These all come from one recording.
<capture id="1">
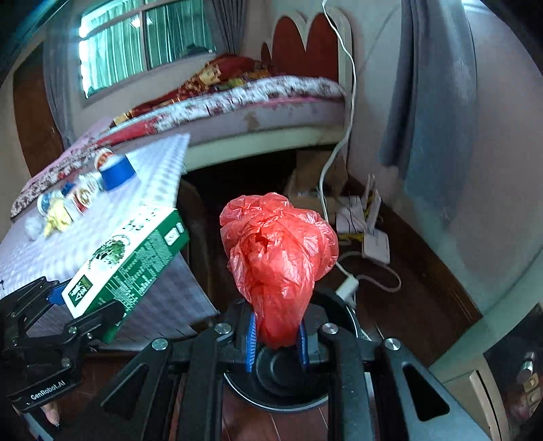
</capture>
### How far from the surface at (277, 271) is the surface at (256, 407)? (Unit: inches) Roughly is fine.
about 10 inches

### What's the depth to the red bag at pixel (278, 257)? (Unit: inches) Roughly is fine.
about 4 inches

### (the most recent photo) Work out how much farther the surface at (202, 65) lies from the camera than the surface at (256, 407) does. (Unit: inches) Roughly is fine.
about 49 inches

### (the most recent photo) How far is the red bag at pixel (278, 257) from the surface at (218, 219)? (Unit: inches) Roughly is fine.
about 35 inches

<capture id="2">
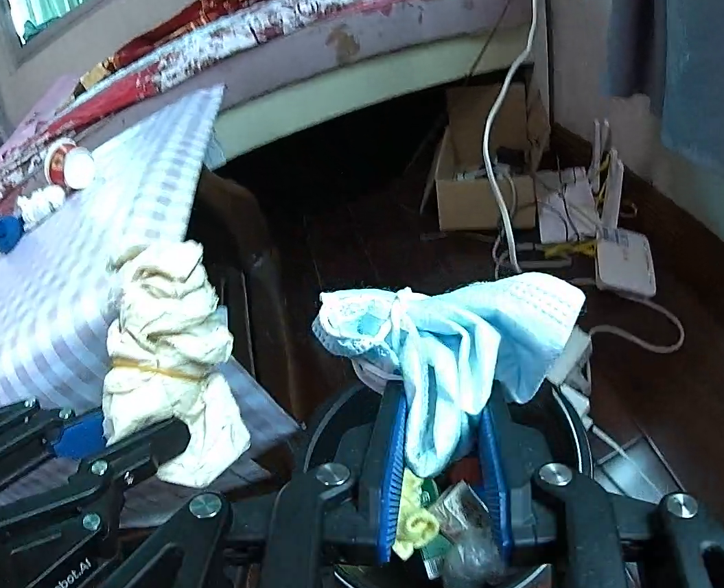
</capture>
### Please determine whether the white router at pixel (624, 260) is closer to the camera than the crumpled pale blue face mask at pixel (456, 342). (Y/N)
N

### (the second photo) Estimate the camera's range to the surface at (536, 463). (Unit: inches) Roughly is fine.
about 3 inches

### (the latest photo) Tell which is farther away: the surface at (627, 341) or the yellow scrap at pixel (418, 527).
the surface at (627, 341)

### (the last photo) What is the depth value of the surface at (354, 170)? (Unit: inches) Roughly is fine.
about 44 inches

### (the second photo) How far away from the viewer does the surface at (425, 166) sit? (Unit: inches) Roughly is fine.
about 42 inches

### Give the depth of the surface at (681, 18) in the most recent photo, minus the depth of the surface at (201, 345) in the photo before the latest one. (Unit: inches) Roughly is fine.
9 inches

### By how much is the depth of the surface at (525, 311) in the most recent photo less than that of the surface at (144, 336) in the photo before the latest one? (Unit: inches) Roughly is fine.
10 inches

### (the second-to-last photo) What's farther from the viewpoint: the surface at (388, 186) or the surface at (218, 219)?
the surface at (218, 219)

